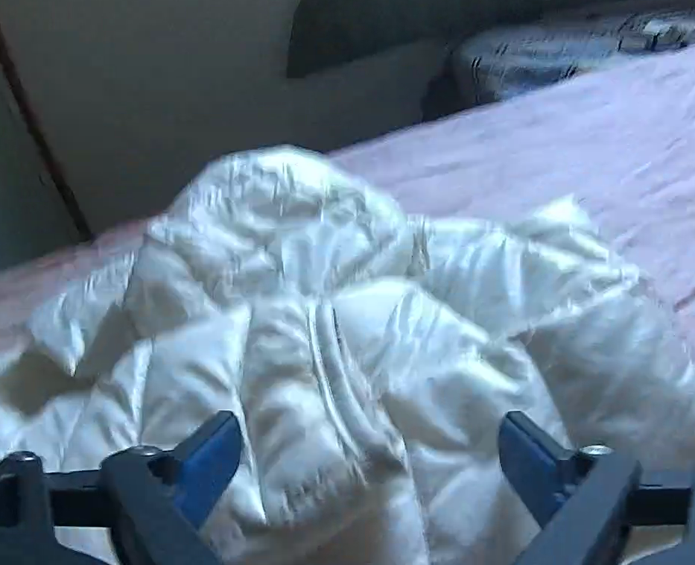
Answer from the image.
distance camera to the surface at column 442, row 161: 461 millimeters.
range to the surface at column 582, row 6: 1144 millimeters.
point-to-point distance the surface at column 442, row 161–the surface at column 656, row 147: 179 millimeters.
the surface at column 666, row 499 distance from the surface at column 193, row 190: 296 millimeters.
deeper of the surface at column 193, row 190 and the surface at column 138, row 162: The surface at column 138, row 162.
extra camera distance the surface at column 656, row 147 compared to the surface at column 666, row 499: 288 millimeters.
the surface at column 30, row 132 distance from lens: 1342 millimeters.
